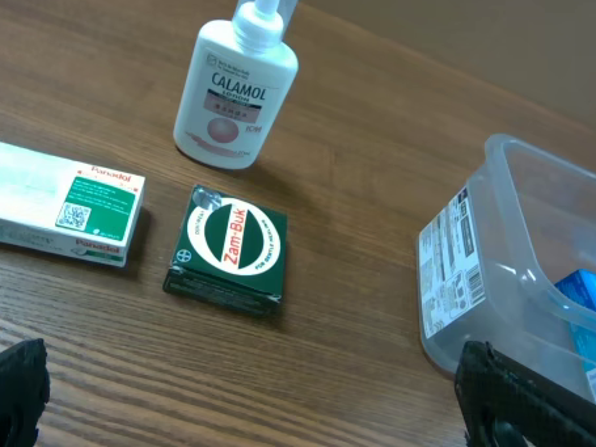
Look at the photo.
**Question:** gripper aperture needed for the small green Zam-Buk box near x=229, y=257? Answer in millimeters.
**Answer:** 60

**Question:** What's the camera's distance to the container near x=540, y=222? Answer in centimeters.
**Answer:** 30.8

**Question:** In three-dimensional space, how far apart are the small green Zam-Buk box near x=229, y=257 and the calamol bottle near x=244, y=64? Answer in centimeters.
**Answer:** 11.0

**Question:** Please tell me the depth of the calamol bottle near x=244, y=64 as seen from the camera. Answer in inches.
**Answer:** 9.6

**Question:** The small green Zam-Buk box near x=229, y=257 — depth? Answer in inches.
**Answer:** 9.1

